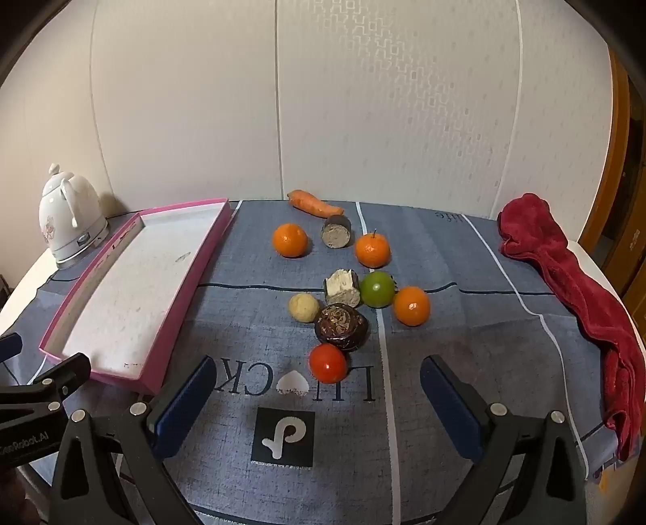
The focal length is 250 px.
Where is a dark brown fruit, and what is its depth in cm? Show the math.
Position in the image: (341, 326)
Endpoints: (317, 316), (366, 337)
Size in the image = √((366 − 317)² + (337 − 316)²) = 53 px
Real size ≈ 4.3 cm
Depth = focal length × real size ÷ size in the image = 250 × 4.3 ÷ 53 = 20.3 cm
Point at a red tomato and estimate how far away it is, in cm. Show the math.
Position in the image: (328, 362)
Endpoints: (328, 343), (328, 384)
Size in the image = 384 − 343 = 41 px
Real size ≈ 3.0 cm
Depth = focal length × real size ÷ size in the image = 250 × 3.0 ÷ 41 = 18.3 cm
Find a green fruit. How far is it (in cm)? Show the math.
Position in the image: (378, 289)
Endpoints: (377, 271), (377, 308)
Size in the image = 308 − 271 = 37 px
Real size ≈ 3.4 cm
Depth = focal length × real size ÷ size in the image = 250 × 3.4 ÷ 37 = 23.0 cm
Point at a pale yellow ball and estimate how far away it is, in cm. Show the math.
Position in the image: (303, 307)
Endpoints: (295, 320), (311, 295)
Size in the image = √((311 − 295)² + (320 − 295)²) = 30 px
Real size ≈ 2.6 cm
Depth = focal length × real size ÷ size in the image = 250 × 2.6 ÷ 30 = 21.7 cm
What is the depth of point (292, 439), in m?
0.144
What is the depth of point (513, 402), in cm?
14.5
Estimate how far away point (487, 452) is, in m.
0.044
